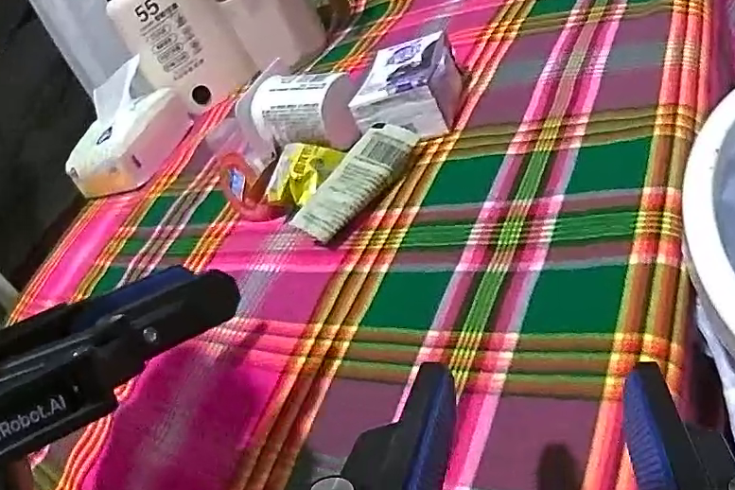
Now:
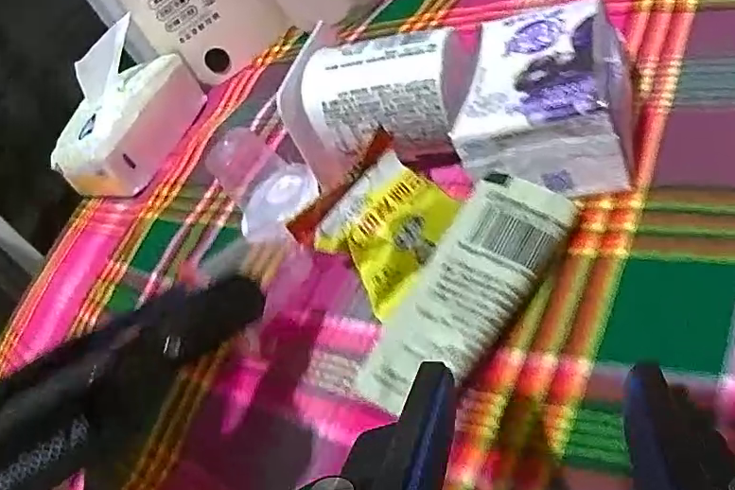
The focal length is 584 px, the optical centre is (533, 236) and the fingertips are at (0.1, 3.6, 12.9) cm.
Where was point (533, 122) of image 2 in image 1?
[390, 93]
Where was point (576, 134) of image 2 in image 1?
[414, 100]
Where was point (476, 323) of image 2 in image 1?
[358, 191]
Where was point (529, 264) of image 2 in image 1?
[389, 163]
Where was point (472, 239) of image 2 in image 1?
[362, 154]
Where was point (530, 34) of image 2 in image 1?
[401, 53]
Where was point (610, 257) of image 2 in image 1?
[437, 162]
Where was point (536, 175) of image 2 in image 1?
[397, 124]
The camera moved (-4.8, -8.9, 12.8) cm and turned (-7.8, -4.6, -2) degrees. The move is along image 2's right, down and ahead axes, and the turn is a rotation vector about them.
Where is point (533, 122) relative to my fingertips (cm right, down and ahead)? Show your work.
Match in image 1: (390, 93)
Lens distortion: too large to triangulate
Estimated depth ≈ 17.2 cm
Right of the camera = (x − centre x) × depth ÷ focal length = (533 − 533) × 17.2 ÷ 584 = 0.0 cm
Down from the camera = (y − centre y) × depth ÷ focal length = (122 − 236) × 17.2 ÷ 584 = -3.4 cm
Offset = (right, down, depth) − fingertips = (0.0, -3.4, 17.2) − (0.1, 3.6, 12.9) = (-0.1, -7.0, 4.3) cm
Is that point where the fingertips would close? no
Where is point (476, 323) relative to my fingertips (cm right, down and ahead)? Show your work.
Match in image 1: (358, 191)
Lens distortion: small
Without the rotation = (358, 191) rotated by (7.8, 4.6, 2) degrees = (408, 106)
Disparity in y = 106 − 323 = -217 px
Pixels from centre = 106 − 236 = -130 px
Depth = (focal length × move down − pixels from centre × move ahead) ÷ disparity = (584 × (-8.9) − (-130) × 12.8) ÷ (-217) = (-5197.6 − (-1664)) ÷ (-217) = -3533.6 ÷ (-217) = 16.3 cm
Right of the camera = (x − centre x) × depth ÷ focal length = (476 − 533) × 16.3 ÷ 584 = -1.6 cm
Down from the camera = (y − centre y) × depth ÷ focal length = (323 − 236) × 16.3 ÷ 584 = 2.4 cm
Offset = (right, down, depth) − fingertips = (-1.6, 2.4, 16.3) − (0.1, 3.6, 12.9) = (-1.7, -1.2, 3.4) cm
Is that point where the fingertips would close? no
